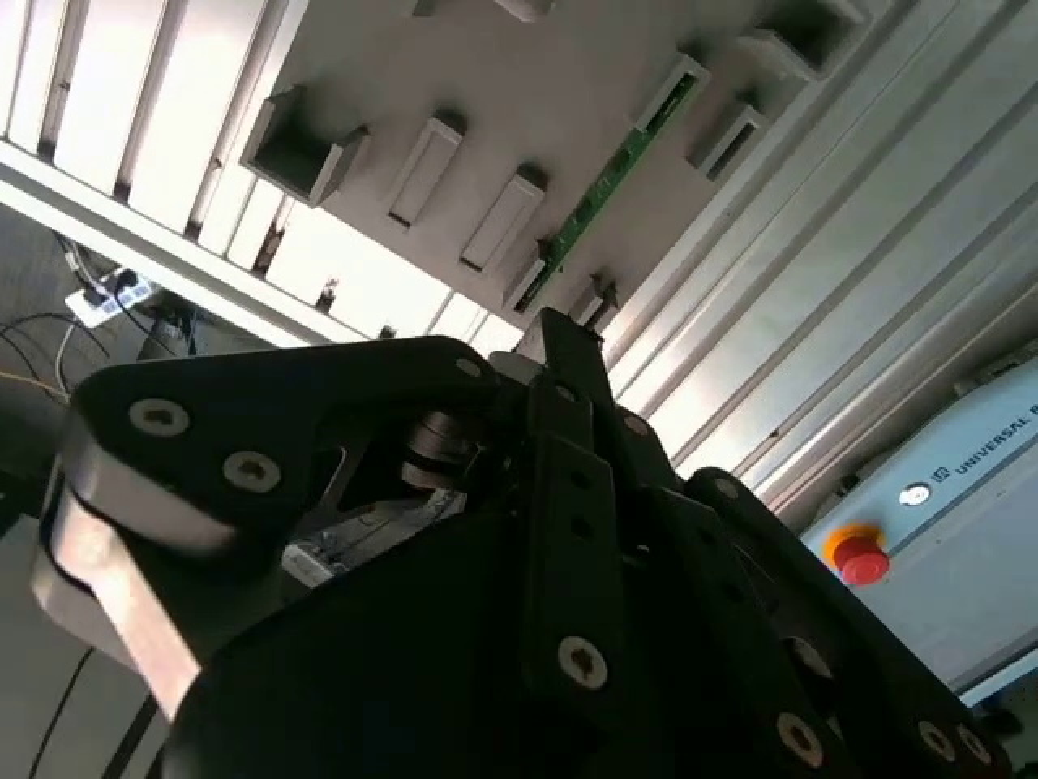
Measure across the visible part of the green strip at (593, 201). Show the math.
Actual size: about 13.4 cm
Endpoints: (516, 306), (688, 74)
Size in pixels = sqrt((688 - 516)^2 + (306 - 74)^2) = 289 px
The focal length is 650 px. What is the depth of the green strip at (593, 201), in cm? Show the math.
Distance from the camera = focal length * actual size / size in pixels = 650 * 13.4 / 289 = 30.1 cm
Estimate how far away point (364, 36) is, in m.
0.291
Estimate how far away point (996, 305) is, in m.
0.352
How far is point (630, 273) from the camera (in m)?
0.346
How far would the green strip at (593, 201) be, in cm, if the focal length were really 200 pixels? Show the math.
Distance from the camera = focal length * actual size / size in pixels = 200 * 13.4 / 289 = 9.3 cm
